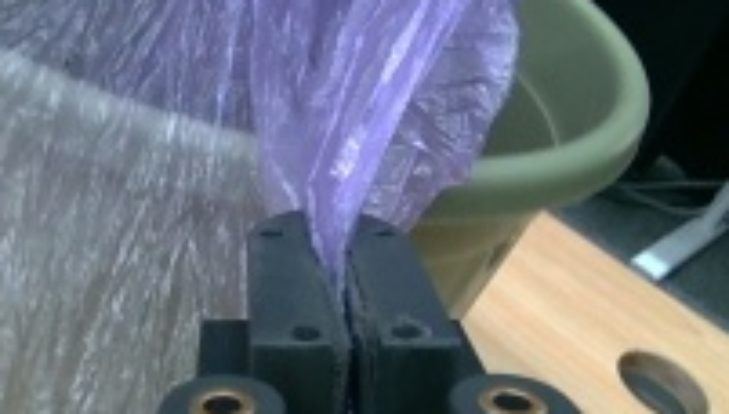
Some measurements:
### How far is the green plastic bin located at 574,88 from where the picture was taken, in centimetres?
24.2 centimetres

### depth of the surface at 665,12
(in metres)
1.744 metres

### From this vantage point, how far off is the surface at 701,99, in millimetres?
1861 millimetres

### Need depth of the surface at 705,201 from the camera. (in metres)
2.059 metres

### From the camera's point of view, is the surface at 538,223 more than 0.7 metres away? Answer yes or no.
no

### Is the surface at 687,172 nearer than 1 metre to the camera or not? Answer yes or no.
no

